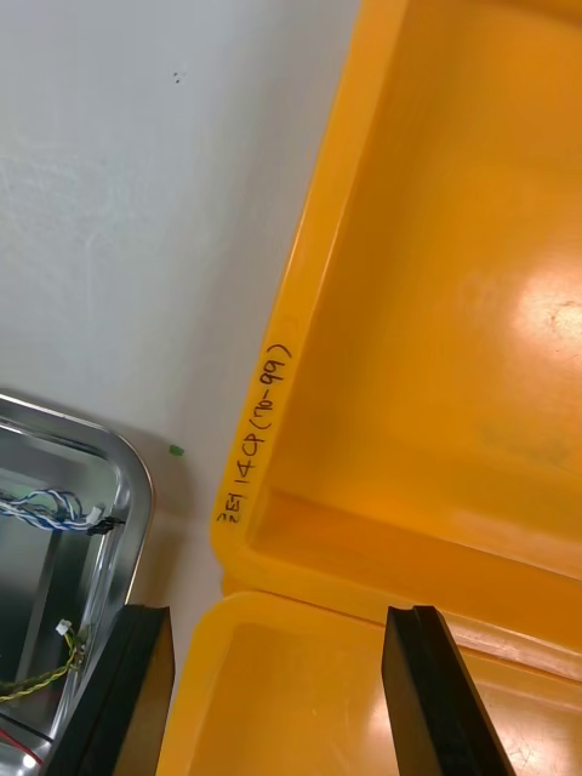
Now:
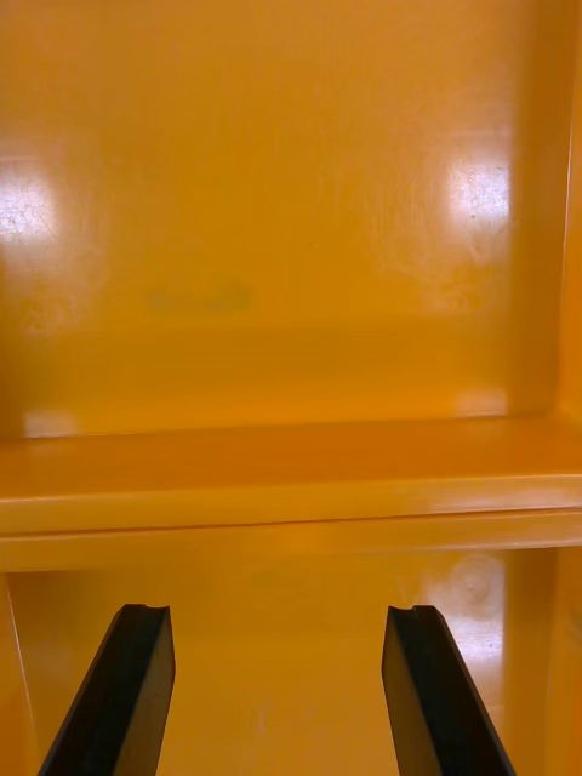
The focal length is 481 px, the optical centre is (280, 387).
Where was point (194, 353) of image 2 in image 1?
[499, 486]
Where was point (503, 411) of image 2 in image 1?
out of view
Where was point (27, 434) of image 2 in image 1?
[321, 502]
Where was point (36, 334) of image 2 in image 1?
[373, 422]
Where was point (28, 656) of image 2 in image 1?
[224, 690]
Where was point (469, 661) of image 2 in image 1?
out of view
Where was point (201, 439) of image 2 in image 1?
[483, 563]
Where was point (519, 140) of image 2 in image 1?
out of view
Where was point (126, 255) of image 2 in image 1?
[481, 387]
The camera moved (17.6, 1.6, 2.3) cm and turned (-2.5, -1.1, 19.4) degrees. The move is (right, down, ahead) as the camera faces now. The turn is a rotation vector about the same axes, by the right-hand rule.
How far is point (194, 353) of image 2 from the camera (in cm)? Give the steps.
Match in image 1: (499, 486)
Lens distortion: small
Without the rotation = (499, 486) rotated by (2.5, 1.1, -19.4) degrees = (526, 386)
Parallax in x = 526 - 194 = 332 px
Pixels from centre = 526 - 280 = 246 px
Depth = (focal length · move right - pixels from centre · move ahead) / parallax = (481 · 17.6 - 246 · 2.3) / 332 = (8465.6 - 565.8) / 332 = 7899.8 / 332 = 23.8 cm
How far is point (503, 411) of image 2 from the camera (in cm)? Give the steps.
Match in image 1: out of view, so can't triangulate
Estimated depth ≈ 24.3 cm
